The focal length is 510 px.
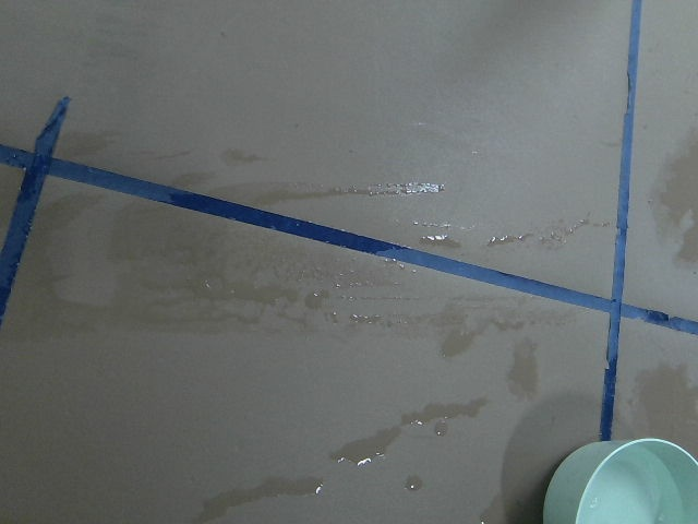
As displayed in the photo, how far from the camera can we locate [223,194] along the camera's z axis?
0.301 m

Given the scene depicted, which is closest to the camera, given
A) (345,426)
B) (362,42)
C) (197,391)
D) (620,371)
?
(197,391)

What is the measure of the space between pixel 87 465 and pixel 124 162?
16.5 cm

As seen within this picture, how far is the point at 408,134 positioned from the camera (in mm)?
345

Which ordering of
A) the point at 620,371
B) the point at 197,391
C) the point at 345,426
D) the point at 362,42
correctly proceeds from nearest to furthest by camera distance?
the point at 197,391
the point at 345,426
the point at 362,42
the point at 620,371

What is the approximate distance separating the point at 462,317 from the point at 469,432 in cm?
7.5

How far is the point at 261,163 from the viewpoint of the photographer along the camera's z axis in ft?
1.020

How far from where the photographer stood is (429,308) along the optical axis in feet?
1.096

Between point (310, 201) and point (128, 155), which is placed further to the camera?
point (310, 201)

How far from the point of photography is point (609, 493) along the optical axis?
35.0 cm

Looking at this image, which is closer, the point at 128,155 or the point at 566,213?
the point at 128,155

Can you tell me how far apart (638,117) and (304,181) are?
0.286 m

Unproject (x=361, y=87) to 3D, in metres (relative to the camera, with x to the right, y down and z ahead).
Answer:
(0.008, -0.118, 0.338)

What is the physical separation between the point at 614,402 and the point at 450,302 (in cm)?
15.0

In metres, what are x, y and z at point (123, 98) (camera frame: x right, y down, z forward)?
(-0.130, -0.095, 0.291)

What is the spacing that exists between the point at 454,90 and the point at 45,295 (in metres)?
0.289

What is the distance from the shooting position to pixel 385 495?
12.21 inches

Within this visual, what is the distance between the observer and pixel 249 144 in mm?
310

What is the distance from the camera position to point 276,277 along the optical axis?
1.002ft

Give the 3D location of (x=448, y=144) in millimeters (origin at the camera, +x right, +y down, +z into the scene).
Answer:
(69, -84, 353)

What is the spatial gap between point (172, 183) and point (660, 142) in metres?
0.381

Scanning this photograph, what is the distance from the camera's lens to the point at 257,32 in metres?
0.320

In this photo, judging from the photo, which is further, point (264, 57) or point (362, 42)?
point (362, 42)
